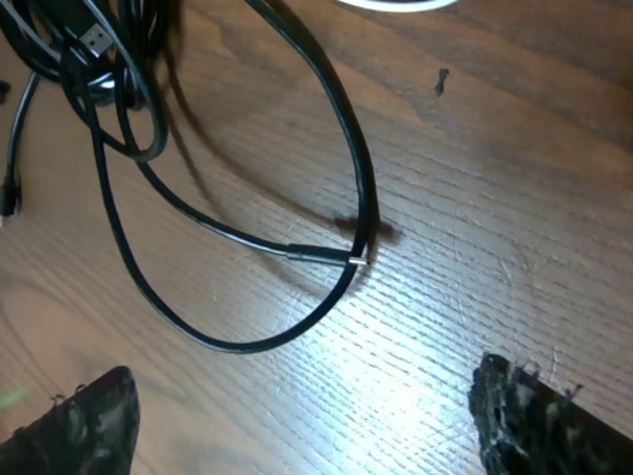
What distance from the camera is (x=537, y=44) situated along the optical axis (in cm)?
14.7

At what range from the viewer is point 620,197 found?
144 millimetres

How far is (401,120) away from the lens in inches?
6.73

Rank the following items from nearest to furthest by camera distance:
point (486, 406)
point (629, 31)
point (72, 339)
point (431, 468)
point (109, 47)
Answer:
point (486, 406) < point (629, 31) < point (431, 468) < point (109, 47) < point (72, 339)

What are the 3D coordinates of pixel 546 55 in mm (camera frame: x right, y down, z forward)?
(72, -57, 146)

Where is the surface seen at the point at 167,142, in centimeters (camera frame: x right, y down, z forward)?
(-7.4, -4.8, 22.5)

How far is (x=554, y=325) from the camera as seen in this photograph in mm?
160

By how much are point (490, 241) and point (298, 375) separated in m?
0.11

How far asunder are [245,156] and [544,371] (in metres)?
0.15

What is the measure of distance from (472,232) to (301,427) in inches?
4.89

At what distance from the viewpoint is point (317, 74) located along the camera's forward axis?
0.592 feet

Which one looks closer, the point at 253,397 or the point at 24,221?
the point at 253,397

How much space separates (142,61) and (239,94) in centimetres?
4.7

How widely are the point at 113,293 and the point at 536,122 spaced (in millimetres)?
236

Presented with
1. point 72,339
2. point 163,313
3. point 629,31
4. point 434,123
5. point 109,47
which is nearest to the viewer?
point 629,31

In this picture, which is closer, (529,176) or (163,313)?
(529,176)

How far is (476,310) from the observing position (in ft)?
0.56

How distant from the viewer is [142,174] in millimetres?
239

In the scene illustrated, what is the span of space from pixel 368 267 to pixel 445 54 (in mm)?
84

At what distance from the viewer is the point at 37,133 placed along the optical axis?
27.5 centimetres

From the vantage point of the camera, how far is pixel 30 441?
2.41 inches

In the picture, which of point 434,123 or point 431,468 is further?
point 431,468

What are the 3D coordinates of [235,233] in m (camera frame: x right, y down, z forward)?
(-0.038, -0.002, 0.212)
